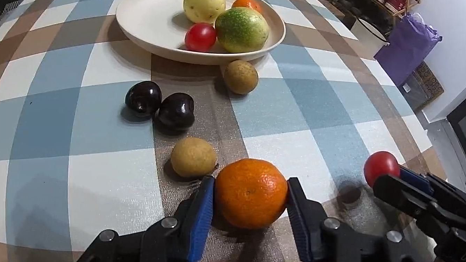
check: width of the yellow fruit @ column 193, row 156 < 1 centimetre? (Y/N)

N

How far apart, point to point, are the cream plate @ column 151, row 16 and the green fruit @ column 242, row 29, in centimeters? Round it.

12

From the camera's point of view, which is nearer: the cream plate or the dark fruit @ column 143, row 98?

dark fruit

